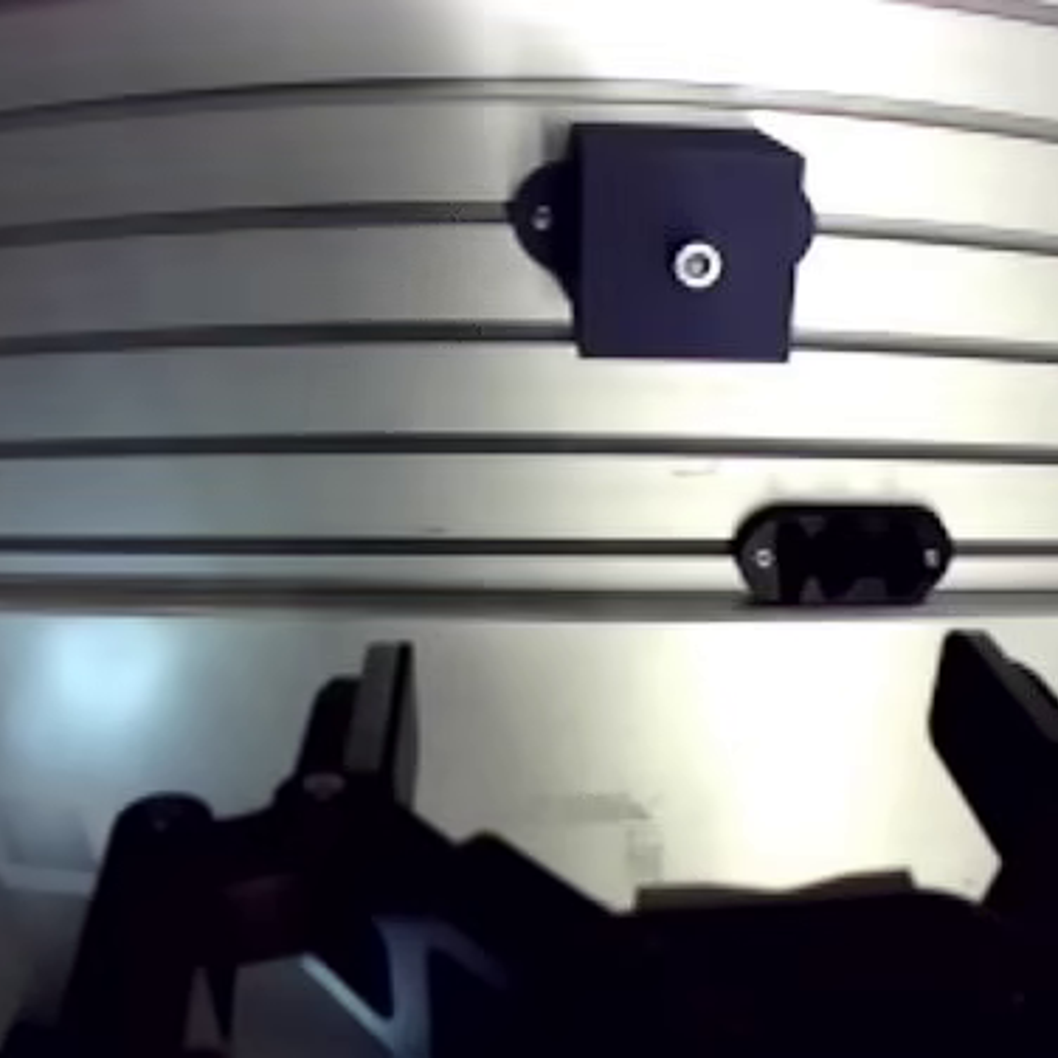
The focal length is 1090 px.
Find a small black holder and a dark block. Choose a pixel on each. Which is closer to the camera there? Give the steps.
Small black holder: pixel (842, 555), depth: about 46.4 cm
Dark block: pixel (682, 173), depth: about 33.4 cm
Depths: 33.4 < 46.4
Closer: dark block
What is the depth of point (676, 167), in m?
0.333
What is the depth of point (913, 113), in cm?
38.9
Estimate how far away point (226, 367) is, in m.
0.443
